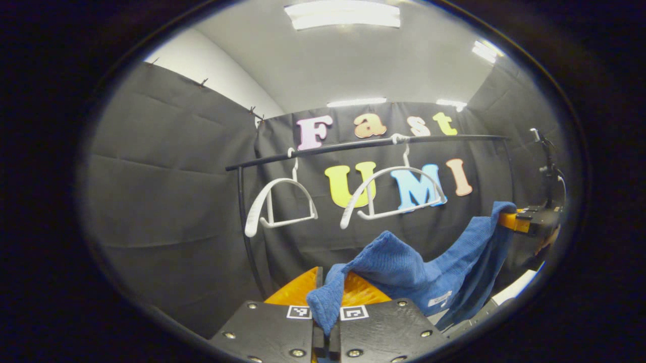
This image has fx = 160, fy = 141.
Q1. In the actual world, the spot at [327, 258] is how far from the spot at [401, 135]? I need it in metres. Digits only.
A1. 0.828

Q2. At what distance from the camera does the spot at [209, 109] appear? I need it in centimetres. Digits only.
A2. 78.7

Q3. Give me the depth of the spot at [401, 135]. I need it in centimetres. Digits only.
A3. 34.3

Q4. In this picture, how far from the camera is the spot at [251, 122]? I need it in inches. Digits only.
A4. 48.2

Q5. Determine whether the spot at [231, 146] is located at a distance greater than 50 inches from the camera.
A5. No.

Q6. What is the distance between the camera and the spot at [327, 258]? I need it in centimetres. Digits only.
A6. 84.9

